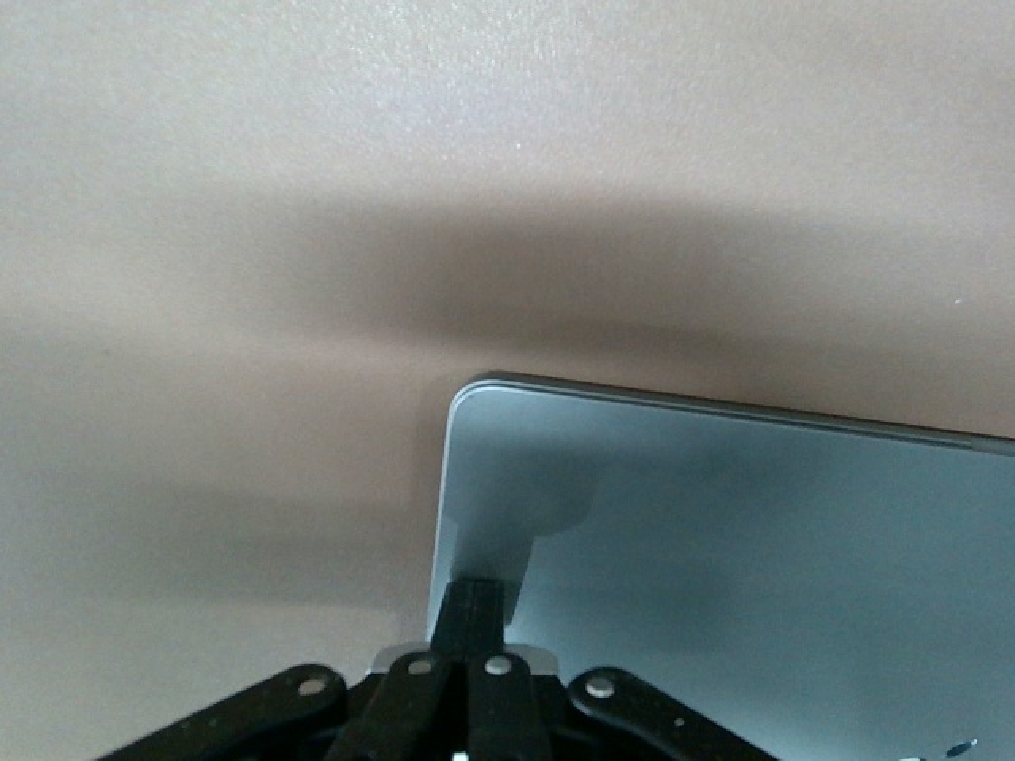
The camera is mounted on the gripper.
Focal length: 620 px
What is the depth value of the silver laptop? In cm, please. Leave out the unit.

16.1

